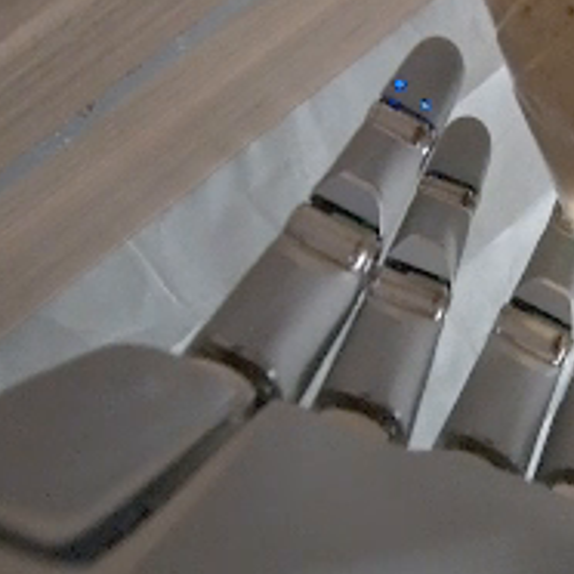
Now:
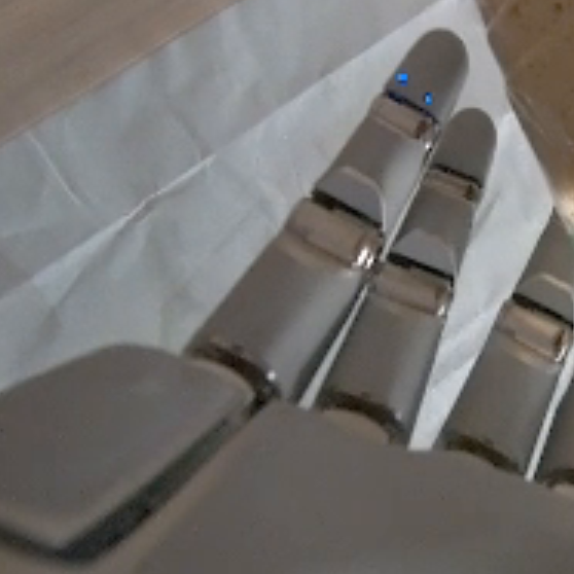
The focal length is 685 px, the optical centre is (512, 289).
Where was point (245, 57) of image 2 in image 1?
[318, 148]
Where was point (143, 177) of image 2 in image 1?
[233, 271]
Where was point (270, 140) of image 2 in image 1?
hidden
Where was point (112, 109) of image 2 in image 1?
[201, 211]
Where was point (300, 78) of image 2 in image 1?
hidden
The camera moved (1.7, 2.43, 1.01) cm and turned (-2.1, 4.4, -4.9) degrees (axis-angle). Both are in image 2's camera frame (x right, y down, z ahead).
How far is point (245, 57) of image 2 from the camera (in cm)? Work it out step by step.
Match in image 1: (318, 148)
Lens distortion: small, but non-square pixels can throw off triangulation
Depth ≈ 52.8 cm
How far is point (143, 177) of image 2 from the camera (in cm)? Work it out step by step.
Match in image 1: (233, 271)
Lens distortion: small, but non-square pixels can throw off triangulation
Depth ≈ 51.9 cm
